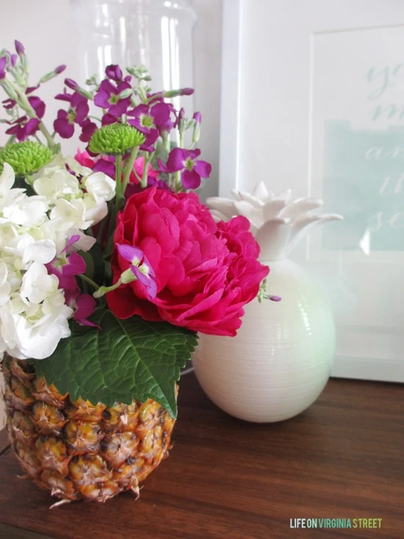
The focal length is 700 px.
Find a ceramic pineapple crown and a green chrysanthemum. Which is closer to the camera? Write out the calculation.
Ceramic pineapple crown: at (272, 217), depth ≈ 61.5 cm
Green chrysanthemum: at (115, 139), depth ≈ 46.6 cm
Compare the depths: 46.6 < 61.5
Closer to the camera: green chrysanthemum
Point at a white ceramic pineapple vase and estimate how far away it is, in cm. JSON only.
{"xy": [272, 328], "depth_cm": 60.6}
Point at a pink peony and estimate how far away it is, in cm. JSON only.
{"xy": [186, 264], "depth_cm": 46.1}
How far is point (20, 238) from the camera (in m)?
0.448
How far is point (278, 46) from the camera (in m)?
0.698
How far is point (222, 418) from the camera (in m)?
0.666
